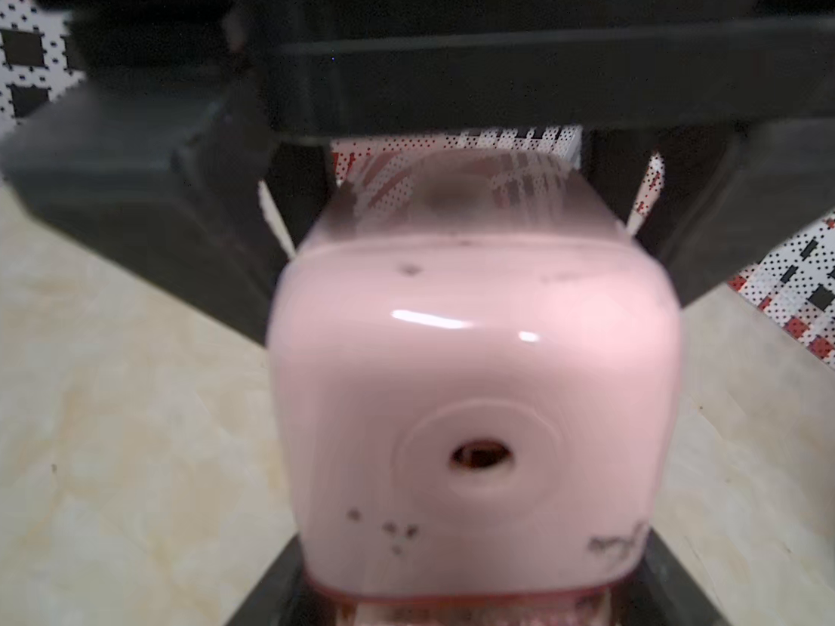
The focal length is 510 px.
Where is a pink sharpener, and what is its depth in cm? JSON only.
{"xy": [473, 385], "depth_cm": 5.8}
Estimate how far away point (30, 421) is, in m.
0.222
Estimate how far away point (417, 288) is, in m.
0.060
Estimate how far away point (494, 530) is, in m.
0.069
